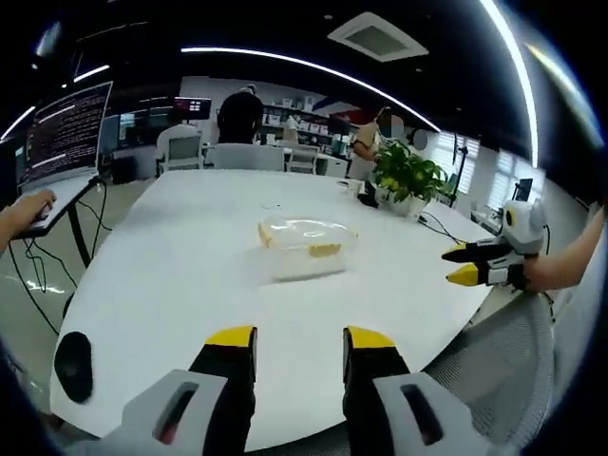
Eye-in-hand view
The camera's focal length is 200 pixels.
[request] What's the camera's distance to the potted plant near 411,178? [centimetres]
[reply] 73.8 cm.
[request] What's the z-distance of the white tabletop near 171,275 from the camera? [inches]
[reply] 11.3 in.
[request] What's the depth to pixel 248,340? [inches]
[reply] 3.5 in.
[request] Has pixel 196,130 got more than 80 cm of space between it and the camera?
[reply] Yes.
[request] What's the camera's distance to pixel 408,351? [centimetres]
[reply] 23.3 cm.
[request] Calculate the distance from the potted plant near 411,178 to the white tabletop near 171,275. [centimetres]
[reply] 88.8 cm.
